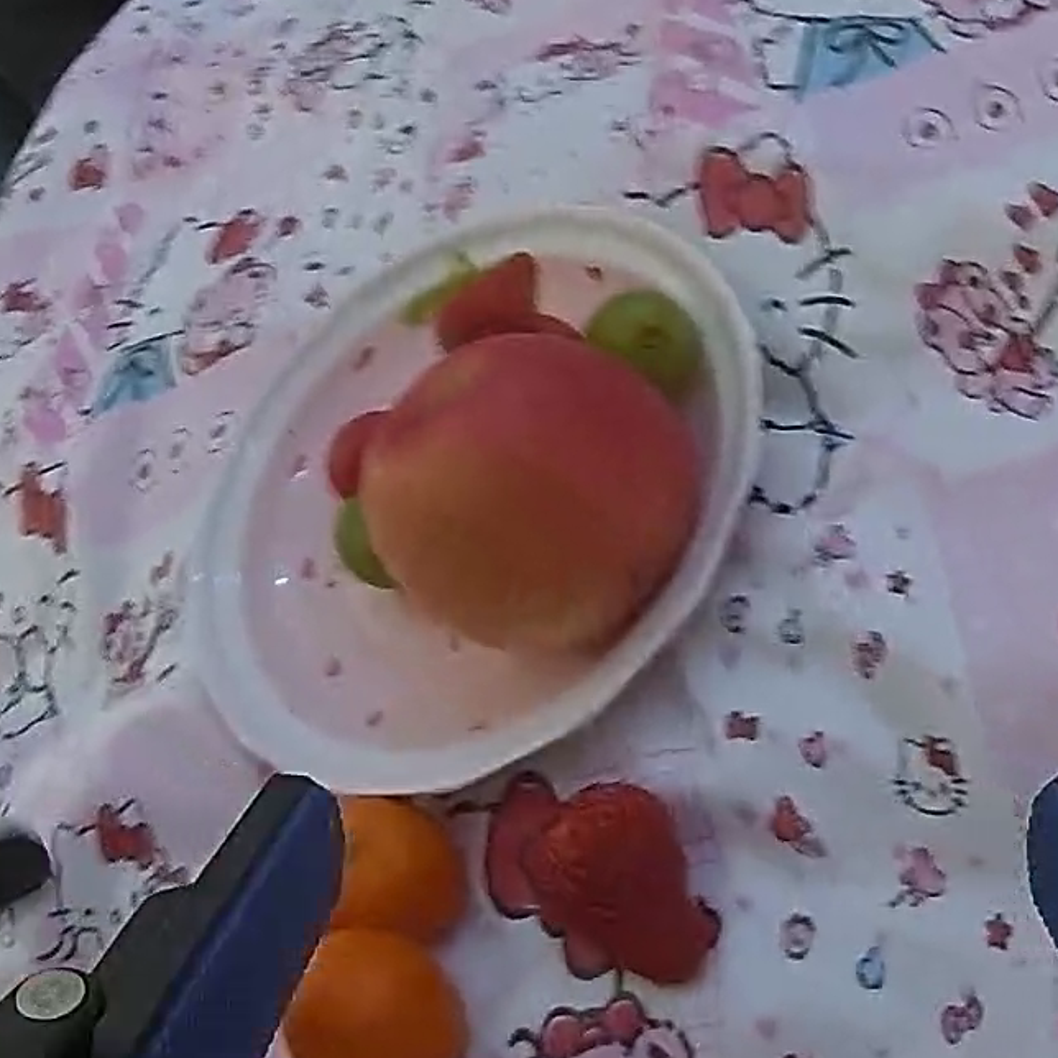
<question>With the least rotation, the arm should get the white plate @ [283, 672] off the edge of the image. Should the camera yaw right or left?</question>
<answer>right</answer>
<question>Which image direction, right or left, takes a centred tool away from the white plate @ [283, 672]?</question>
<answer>right</answer>
